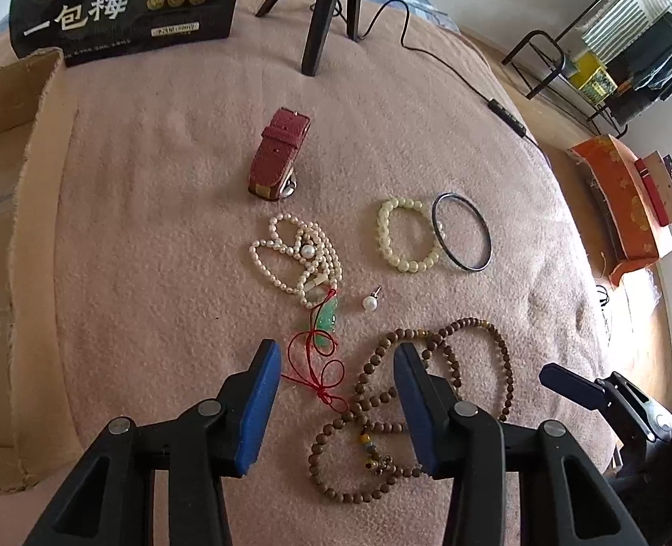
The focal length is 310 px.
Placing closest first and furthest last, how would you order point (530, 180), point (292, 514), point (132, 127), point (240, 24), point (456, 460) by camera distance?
point (456, 460) → point (292, 514) → point (132, 127) → point (240, 24) → point (530, 180)

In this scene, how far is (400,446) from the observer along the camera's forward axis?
17.1cm

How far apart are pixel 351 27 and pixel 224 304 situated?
34.4 cm

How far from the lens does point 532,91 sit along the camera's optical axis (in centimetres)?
126.8

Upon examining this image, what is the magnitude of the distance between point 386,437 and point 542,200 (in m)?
0.332

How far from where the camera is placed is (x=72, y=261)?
136mm

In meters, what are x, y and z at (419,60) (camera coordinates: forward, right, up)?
(0.334, 0.112, 0.282)

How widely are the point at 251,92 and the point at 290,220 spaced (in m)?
0.125

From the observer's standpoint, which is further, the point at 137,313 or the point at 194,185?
the point at 194,185

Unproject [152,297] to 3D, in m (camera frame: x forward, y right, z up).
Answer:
(0.150, -0.101, -0.014)

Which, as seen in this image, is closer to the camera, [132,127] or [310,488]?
[310,488]

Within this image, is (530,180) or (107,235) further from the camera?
(530,180)

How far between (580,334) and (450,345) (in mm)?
227

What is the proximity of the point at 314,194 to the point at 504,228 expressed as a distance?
188 millimetres

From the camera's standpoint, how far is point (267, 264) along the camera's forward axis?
179mm

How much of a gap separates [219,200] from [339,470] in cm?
17.8

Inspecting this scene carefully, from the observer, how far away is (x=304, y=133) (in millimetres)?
158

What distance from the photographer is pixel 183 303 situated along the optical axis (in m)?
0.155

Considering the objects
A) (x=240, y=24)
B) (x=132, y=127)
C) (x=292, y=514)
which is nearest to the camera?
(x=292, y=514)

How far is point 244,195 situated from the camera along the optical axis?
0.188m

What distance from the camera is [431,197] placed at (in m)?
0.245

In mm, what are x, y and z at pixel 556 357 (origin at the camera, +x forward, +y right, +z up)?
(249, 223, -86)

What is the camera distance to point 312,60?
0.816ft
